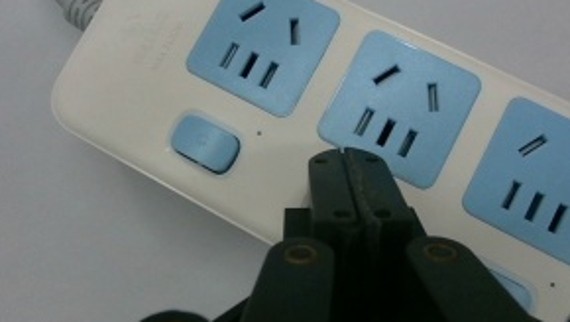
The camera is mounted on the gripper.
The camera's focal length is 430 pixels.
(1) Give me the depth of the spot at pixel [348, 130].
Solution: About 0.11 m.
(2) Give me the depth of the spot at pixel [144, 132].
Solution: About 0.12 m.
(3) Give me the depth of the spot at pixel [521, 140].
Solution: About 0.11 m.
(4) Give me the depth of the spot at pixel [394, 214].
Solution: About 0.07 m.
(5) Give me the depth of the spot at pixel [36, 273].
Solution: About 0.15 m.
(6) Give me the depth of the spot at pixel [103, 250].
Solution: About 0.15 m.
